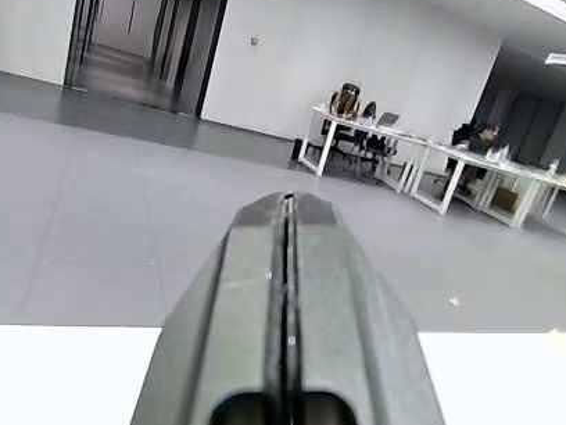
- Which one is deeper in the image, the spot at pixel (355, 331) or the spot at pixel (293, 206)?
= spot at pixel (293, 206)
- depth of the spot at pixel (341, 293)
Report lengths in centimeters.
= 6.4
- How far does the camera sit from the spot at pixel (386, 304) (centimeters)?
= 6.3
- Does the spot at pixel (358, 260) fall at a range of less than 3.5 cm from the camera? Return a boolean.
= False
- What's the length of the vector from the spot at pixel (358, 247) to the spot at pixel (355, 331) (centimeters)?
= 1.7
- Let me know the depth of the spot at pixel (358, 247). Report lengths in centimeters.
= 7.3
